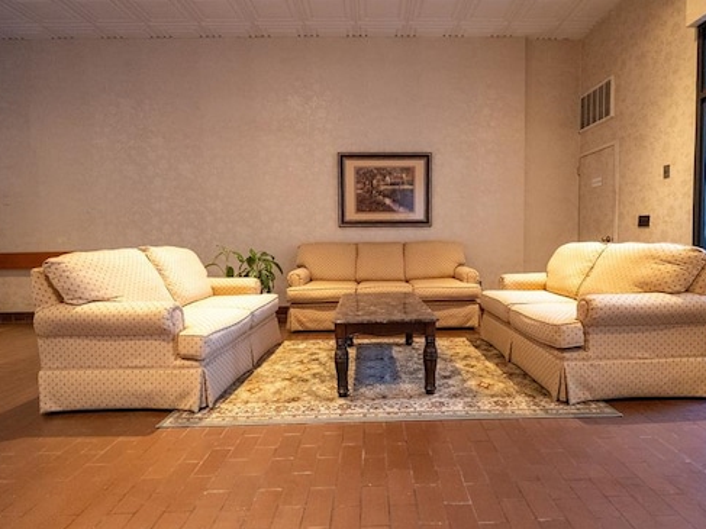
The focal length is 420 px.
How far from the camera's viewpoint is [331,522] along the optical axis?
5.18ft

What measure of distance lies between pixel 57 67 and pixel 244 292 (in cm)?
426

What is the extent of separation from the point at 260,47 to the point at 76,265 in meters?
4.00

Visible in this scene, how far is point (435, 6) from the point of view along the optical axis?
4682mm

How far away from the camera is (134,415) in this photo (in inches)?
106

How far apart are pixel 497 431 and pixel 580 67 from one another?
5.27m

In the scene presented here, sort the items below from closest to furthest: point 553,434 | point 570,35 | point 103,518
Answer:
point 103,518 < point 553,434 < point 570,35

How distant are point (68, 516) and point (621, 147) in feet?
17.8

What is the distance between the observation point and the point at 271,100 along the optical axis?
560cm

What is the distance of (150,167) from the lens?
226 inches

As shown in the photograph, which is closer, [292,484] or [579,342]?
[292,484]

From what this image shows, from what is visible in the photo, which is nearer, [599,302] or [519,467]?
[519,467]

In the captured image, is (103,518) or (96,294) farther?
(96,294)

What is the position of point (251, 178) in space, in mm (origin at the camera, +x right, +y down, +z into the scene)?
(-1327, -1141, 5693)

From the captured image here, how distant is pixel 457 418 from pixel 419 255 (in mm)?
3138

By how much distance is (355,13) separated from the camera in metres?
4.91

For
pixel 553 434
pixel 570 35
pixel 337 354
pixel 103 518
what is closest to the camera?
pixel 103 518

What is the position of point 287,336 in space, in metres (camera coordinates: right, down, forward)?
(-0.69, 0.79, 4.63)

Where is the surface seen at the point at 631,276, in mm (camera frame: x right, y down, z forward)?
(1964, 81, 2803)

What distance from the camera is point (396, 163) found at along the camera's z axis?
5.55m

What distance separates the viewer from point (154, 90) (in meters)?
5.66

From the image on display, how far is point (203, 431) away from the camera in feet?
7.93

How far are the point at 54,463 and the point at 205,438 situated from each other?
673 millimetres
